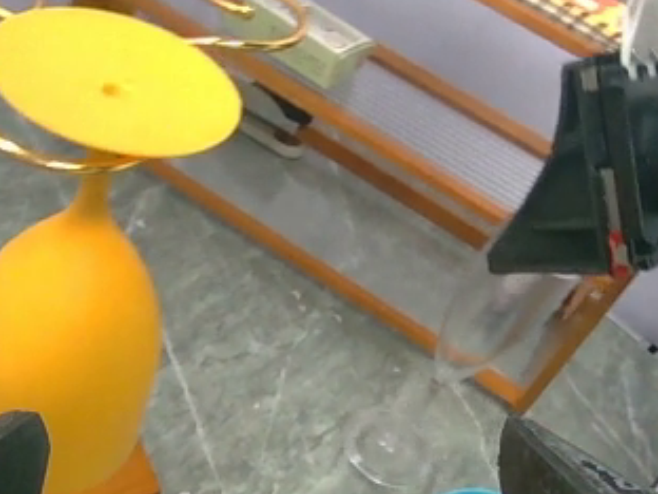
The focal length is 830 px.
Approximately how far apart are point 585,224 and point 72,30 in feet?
0.83

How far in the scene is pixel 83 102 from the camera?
23.7cm

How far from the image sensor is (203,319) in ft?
2.14

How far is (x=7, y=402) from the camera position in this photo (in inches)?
11.22

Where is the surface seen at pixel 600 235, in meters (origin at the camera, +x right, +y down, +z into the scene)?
(0.126, -0.005, 0.390)

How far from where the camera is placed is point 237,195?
0.78 meters

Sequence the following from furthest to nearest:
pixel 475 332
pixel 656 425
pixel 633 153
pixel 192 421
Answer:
pixel 656 425 → pixel 192 421 → pixel 475 332 → pixel 633 153

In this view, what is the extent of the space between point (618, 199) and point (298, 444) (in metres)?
0.31

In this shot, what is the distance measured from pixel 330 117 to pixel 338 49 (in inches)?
2.01

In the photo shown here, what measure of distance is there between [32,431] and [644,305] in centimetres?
82.5

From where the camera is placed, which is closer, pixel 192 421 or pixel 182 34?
pixel 192 421

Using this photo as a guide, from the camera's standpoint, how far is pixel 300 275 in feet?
2.39

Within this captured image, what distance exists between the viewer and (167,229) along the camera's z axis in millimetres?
717

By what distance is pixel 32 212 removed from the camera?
0.68 meters

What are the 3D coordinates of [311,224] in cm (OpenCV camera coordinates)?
(-1.7, -2.0, 78.8)

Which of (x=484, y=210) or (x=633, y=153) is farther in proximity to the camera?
(x=484, y=210)

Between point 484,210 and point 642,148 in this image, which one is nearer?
point 642,148

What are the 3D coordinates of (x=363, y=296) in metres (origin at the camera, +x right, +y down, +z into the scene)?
(0.029, 0.043, 0.699)

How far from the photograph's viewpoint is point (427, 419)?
65.1 cm

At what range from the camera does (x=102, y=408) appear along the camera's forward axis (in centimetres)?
29.9

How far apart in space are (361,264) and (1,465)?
2.126 feet

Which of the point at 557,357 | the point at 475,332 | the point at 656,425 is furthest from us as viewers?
the point at 656,425

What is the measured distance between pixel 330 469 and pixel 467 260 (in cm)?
31.1
